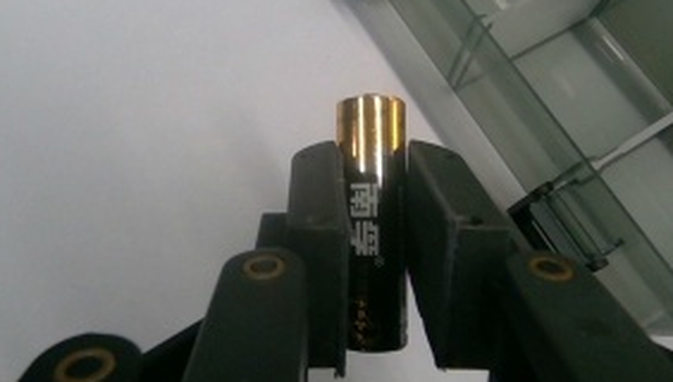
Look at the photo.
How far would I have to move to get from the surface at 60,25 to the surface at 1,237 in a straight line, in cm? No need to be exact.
8 centimetres
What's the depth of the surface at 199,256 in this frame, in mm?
166 millimetres
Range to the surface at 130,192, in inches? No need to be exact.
7 inches
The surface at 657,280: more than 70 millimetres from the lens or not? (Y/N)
Y
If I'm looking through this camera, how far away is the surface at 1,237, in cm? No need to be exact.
17 centimetres
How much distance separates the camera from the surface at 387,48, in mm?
188 millimetres
